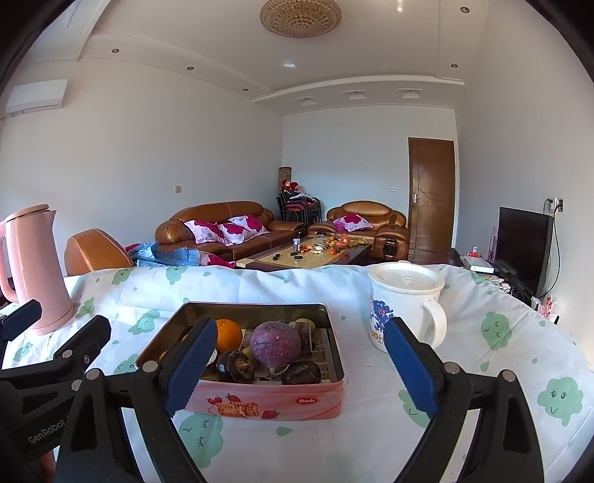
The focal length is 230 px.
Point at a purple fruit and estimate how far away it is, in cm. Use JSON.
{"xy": [275, 344], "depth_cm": 20.6}
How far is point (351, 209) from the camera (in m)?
3.853
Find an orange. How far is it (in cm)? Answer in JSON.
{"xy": [229, 337], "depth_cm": 25.2}
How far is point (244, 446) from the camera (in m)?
0.135
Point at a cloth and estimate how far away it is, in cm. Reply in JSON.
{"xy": [370, 441], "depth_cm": 13.8}
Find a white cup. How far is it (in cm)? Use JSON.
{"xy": [405, 291], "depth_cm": 21.9}
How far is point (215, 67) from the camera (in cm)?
219.7
